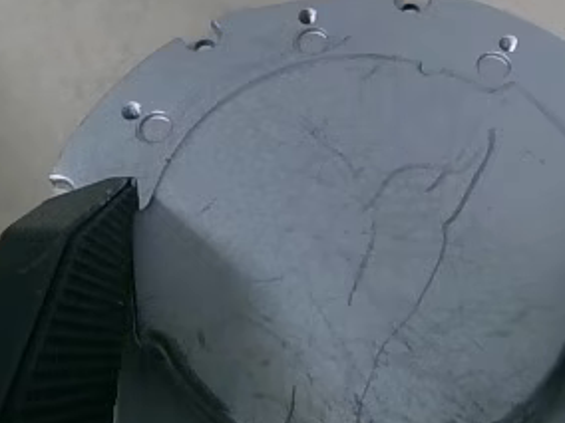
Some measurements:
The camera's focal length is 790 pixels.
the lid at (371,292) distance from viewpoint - 0.093 m.
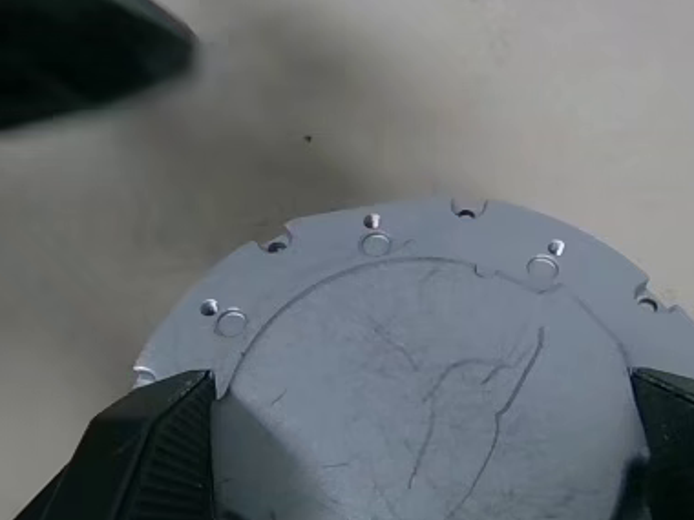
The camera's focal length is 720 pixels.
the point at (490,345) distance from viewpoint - 0.099 m.
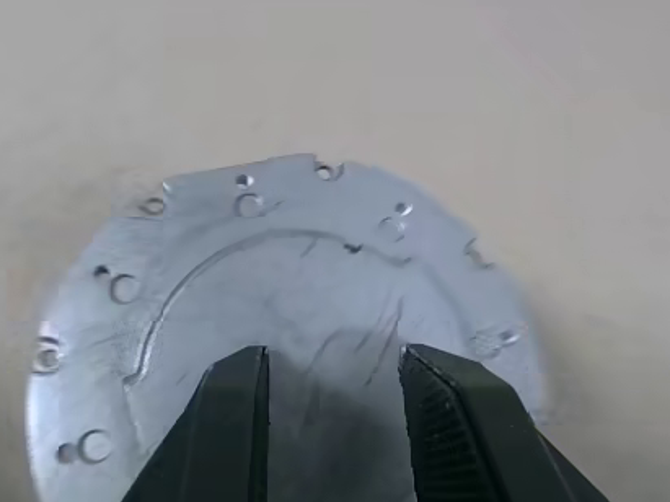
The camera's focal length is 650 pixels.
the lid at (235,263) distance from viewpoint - 0.104 m.
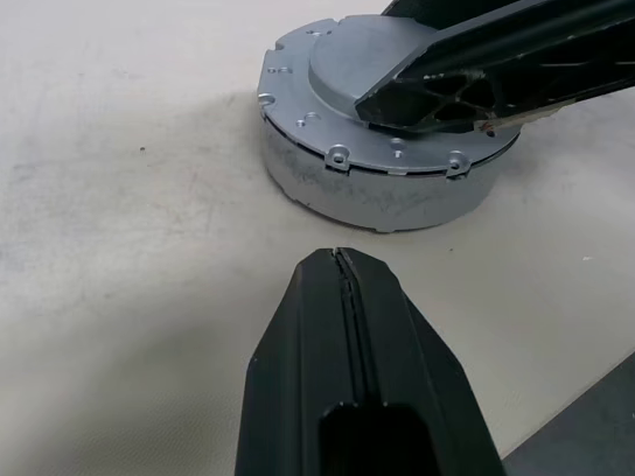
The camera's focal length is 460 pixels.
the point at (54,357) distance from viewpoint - 0.125 m.
